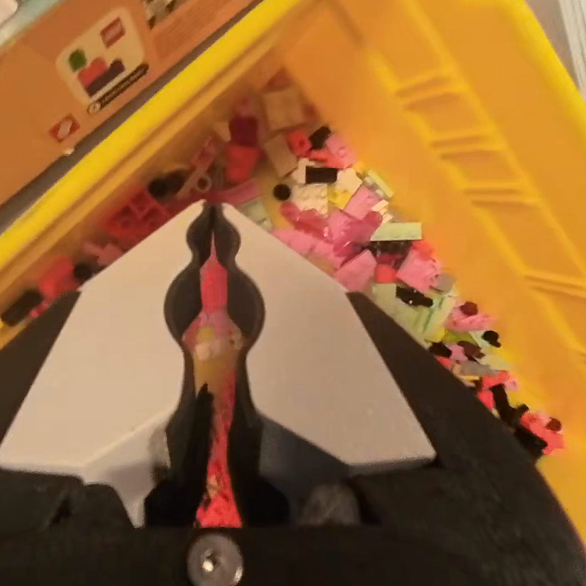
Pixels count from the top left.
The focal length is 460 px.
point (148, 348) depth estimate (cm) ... 8.0
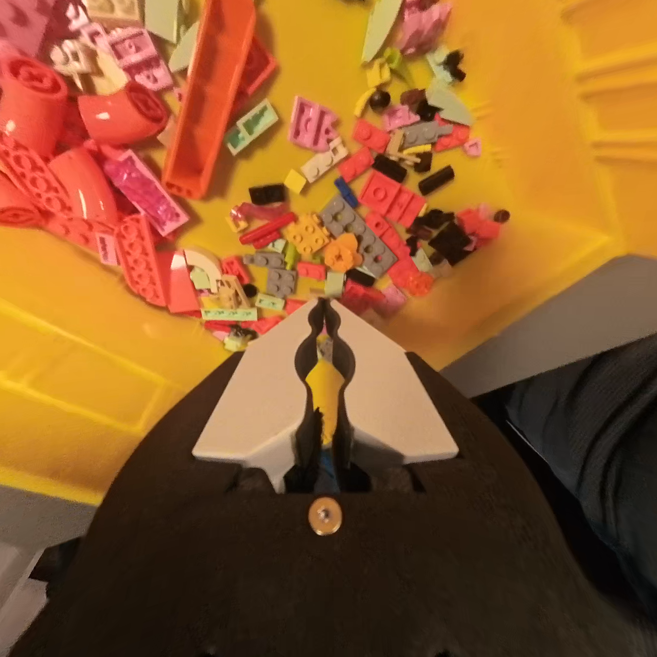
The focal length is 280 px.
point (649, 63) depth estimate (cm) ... 6.9
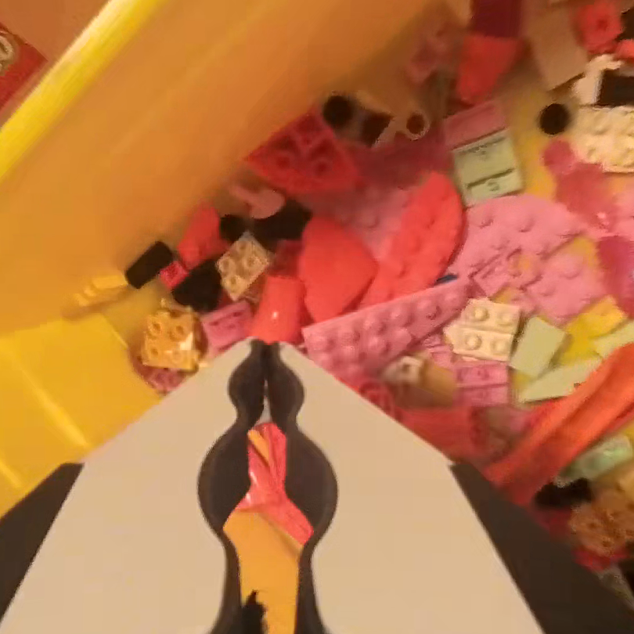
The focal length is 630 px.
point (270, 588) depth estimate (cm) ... 19.9
